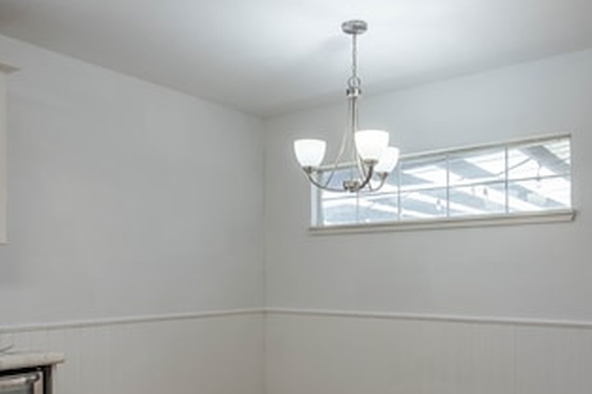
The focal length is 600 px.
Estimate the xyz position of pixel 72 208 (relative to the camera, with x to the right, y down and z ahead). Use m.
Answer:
(-1.25, 0.08, 3.56)

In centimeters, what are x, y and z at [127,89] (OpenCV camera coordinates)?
(-102, -64, 392)

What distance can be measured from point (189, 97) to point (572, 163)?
8.33 ft

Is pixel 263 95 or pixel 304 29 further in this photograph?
pixel 263 95

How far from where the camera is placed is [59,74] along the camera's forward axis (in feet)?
11.8

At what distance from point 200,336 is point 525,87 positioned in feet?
8.74

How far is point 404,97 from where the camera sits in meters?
4.03

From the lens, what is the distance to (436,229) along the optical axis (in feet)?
12.3

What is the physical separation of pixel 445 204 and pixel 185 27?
1858mm

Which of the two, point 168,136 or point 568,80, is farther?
point 168,136

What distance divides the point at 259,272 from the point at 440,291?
5.11ft

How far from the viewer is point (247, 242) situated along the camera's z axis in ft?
15.1

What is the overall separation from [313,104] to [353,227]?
939 mm

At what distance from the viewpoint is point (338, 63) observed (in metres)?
3.59

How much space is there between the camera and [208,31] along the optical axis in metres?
3.22

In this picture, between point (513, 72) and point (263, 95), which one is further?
point (263, 95)

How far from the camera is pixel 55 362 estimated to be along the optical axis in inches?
103

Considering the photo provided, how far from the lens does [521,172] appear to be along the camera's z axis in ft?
11.5

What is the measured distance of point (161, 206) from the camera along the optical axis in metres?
4.03

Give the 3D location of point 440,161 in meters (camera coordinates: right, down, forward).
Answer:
(0.95, -0.23, 3.88)

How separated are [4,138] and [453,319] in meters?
2.61
